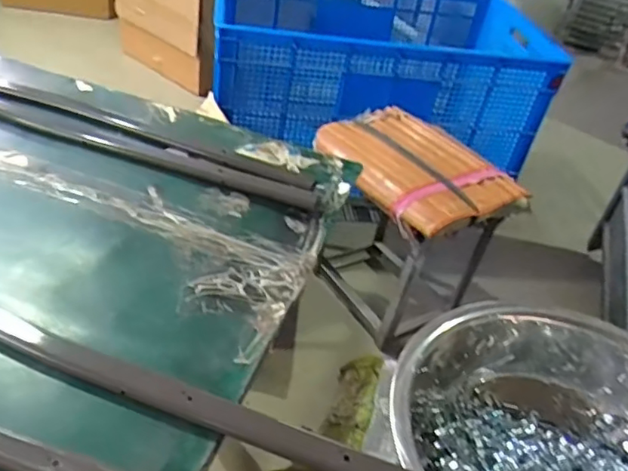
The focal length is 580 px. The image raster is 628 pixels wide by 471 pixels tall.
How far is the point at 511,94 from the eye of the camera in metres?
1.818

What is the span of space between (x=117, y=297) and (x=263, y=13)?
1870 mm

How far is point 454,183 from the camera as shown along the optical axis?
1368 mm

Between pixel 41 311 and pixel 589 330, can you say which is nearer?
pixel 41 311

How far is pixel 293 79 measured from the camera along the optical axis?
170.8cm

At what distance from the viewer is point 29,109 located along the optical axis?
89.7cm

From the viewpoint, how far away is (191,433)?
497mm

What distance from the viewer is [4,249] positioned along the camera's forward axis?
2.066 feet

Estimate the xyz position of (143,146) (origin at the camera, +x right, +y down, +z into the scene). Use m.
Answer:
(-0.250, -0.130, 0.835)

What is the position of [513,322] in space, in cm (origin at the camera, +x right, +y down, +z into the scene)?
(24.5, 10.7, 73.2)

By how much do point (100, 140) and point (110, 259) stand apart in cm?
27.0

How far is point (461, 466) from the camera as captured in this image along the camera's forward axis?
59.0cm

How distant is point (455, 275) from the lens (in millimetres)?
1715

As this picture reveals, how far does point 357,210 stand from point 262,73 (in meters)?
0.646

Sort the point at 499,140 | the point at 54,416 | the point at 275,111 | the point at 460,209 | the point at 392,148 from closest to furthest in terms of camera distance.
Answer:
the point at 54,416 < the point at 460,209 < the point at 392,148 < the point at 275,111 < the point at 499,140

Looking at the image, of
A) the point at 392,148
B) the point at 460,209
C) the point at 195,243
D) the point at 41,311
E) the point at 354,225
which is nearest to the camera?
the point at 41,311

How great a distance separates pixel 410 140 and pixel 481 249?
0.367m

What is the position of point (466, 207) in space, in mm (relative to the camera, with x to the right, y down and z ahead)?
(341, -64, 1331)

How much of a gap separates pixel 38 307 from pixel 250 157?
1.278 feet

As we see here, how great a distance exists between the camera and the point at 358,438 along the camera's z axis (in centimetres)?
66.7

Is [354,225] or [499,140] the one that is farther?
[354,225]

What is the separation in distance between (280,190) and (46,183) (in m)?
0.306

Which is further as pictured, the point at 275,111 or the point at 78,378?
the point at 275,111
